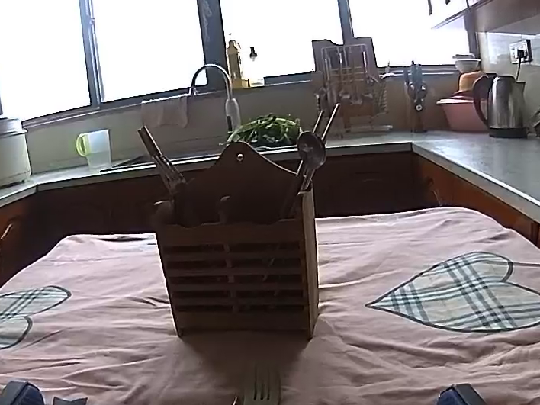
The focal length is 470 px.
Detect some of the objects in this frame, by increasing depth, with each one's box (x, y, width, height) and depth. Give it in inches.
1. wooden utensil holder: [156, 190, 163, 149], 17.7 in
2. electric kettle: [471, 72, 56, 66], 55.7 in
3. green leafy vegetable: [230, 115, 71, 32], 70.7 in

